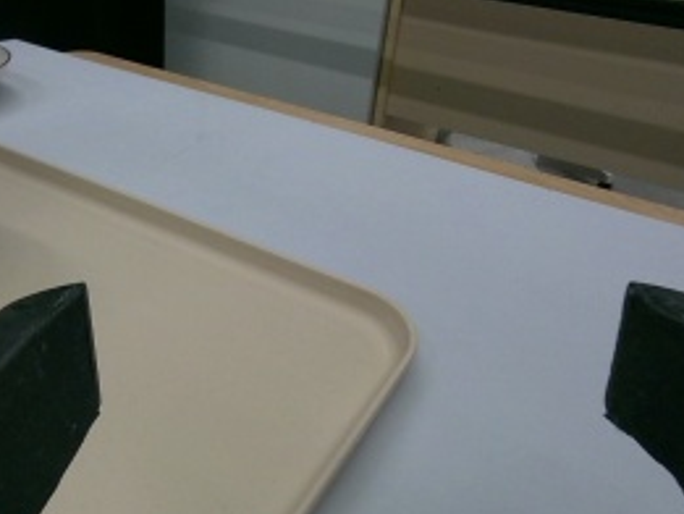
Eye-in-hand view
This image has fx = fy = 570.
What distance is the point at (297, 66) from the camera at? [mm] 1550
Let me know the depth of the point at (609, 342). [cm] 26.9
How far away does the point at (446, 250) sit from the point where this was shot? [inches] 12.8
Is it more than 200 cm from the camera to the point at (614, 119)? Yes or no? no
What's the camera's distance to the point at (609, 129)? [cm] 129.1
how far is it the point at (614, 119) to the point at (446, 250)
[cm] 112.6
